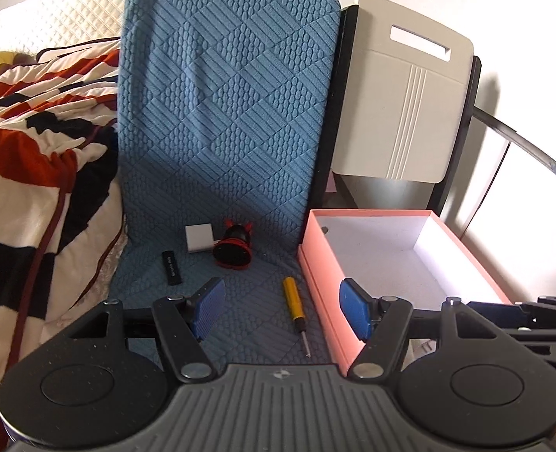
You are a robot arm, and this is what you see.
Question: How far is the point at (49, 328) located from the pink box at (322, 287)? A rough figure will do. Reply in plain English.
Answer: As the crow flies, the point at (49, 328) to the pink box at (322, 287) is 41 centimetres.

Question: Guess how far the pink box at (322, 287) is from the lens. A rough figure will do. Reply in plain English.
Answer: Measured from the camera, the pink box at (322, 287) is 47 centimetres away.

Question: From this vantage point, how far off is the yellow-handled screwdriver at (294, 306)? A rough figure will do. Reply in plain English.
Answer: The distance from the camera to the yellow-handled screwdriver at (294, 306) is 48 centimetres.

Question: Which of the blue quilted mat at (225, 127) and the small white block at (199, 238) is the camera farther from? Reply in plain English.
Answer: Between the small white block at (199, 238) and the blue quilted mat at (225, 127), the one that lies farther from the camera is the small white block.

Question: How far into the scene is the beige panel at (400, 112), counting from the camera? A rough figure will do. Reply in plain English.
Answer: From the lens, the beige panel at (400, 112) is about 49 centimetres away.

